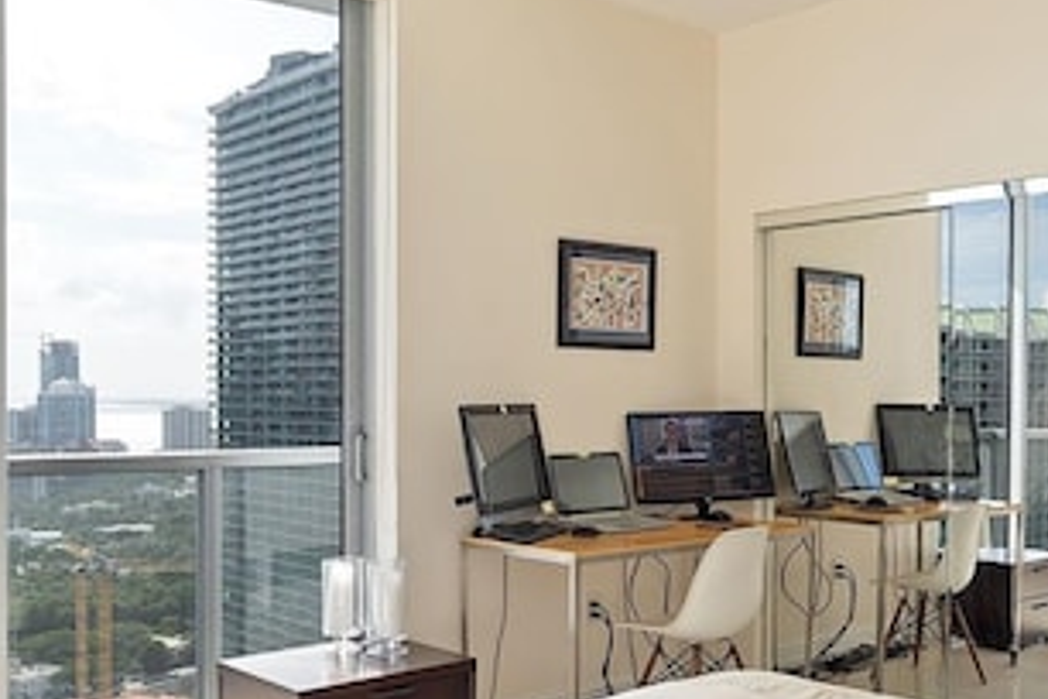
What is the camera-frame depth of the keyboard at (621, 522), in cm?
441.0
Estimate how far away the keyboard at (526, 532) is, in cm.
414.5
